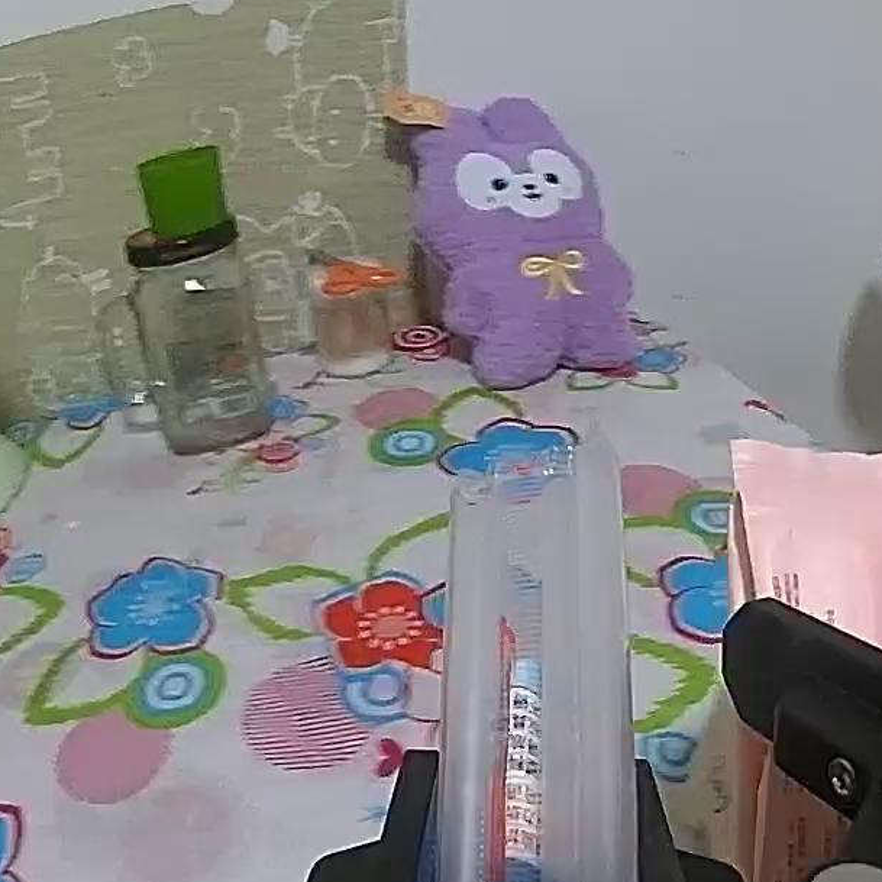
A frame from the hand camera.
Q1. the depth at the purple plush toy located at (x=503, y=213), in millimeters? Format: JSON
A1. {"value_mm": 579}

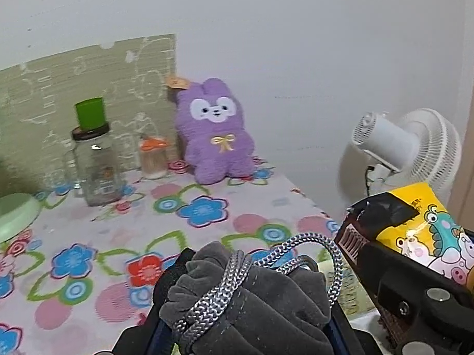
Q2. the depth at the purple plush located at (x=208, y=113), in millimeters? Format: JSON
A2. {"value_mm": 587}

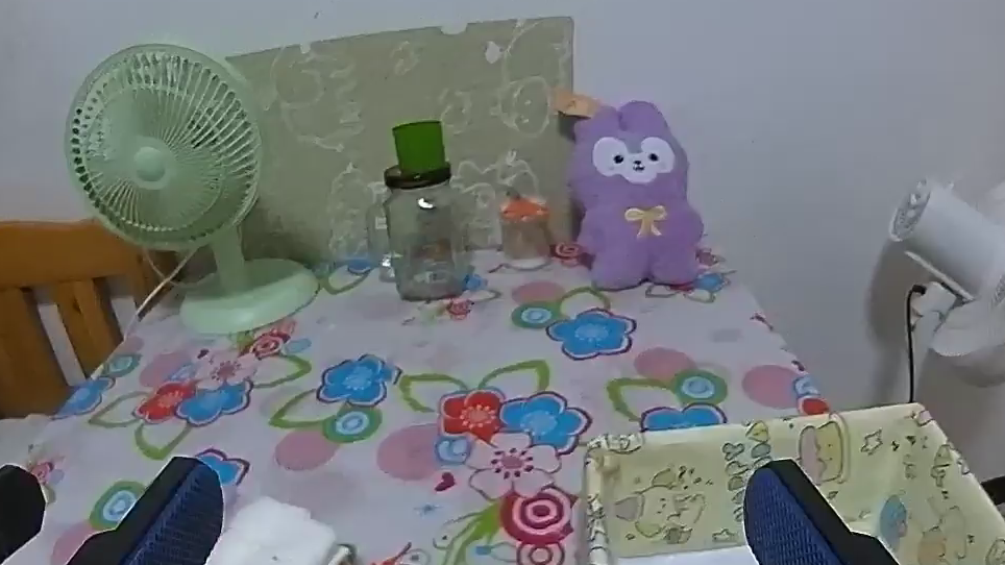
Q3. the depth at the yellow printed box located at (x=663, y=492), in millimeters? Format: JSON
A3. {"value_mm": 318}

